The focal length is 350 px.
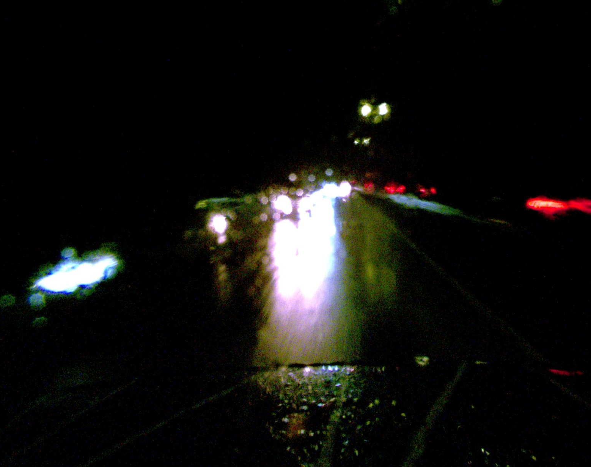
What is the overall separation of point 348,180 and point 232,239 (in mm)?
57979

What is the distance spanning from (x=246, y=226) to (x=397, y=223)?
6.29 meters

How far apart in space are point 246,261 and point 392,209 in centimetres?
1306

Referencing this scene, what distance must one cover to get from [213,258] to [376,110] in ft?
115

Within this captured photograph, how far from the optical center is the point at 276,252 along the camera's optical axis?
30.0 feet

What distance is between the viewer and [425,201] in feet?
45.9

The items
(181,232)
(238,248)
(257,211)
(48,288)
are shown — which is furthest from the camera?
(257,211)

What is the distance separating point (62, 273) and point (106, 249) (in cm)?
66

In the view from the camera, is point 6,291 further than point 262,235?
No

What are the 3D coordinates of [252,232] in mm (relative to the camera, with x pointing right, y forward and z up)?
(-1554, 13361, 50)

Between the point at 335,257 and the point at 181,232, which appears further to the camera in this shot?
the point at 335,257

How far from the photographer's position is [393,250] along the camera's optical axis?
843 centimetres

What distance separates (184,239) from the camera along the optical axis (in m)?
6.26

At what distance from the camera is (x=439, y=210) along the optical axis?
11192 millimetres

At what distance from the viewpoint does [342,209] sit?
73.5 ft

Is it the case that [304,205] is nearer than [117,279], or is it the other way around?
[117,279]

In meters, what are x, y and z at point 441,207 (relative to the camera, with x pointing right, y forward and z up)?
(5.62, 12.77, 0.94)

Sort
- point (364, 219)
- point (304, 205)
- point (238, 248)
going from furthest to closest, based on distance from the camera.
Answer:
point (304, 205), point (364, 219), point (238, 248)

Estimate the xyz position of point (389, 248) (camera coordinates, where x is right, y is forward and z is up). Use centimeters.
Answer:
(239, 872, -40)

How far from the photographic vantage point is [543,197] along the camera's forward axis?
9.72 metres

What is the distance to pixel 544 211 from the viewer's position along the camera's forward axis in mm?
9528

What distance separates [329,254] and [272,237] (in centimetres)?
364

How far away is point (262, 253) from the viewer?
9.14 metres
